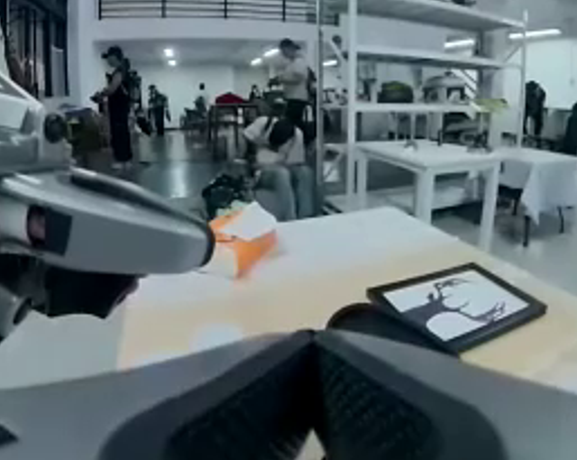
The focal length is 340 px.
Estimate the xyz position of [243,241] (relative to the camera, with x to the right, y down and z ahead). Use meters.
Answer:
(-0.076, 0.020, 0.577)

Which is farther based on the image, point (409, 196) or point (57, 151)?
point (409, 196)

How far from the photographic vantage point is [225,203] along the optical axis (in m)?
2.74

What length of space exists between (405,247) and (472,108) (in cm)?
252.8

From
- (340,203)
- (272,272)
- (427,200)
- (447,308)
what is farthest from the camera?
(340,203)

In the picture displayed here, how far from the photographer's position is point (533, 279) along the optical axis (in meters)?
0.48

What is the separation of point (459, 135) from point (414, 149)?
157.6 centimetres

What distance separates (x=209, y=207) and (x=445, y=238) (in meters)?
2.28

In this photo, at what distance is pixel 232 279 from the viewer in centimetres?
56.6

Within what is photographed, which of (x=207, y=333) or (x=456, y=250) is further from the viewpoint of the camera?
(x=456, y=250)

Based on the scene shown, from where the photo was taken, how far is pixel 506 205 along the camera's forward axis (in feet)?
10.37

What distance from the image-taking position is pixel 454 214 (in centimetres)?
308.9

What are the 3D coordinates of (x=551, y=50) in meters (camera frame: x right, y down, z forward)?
(4.568, -2.959, 4.296)

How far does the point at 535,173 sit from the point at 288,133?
6.544ft

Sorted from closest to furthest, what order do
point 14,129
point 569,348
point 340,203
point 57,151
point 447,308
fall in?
point 14,129
point 57,151
point 569,348
point 447,308
point 340,203

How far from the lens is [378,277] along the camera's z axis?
0.55 m

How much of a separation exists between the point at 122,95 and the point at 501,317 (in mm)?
4428

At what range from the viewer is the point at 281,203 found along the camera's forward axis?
9.338 ft

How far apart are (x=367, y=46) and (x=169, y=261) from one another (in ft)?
8.24

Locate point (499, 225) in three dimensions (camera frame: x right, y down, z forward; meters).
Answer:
(1.906, 0.016, 2.753)

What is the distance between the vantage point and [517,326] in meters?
0.38

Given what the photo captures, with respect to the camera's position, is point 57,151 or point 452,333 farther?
point 452,333

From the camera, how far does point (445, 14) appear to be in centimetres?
239.3
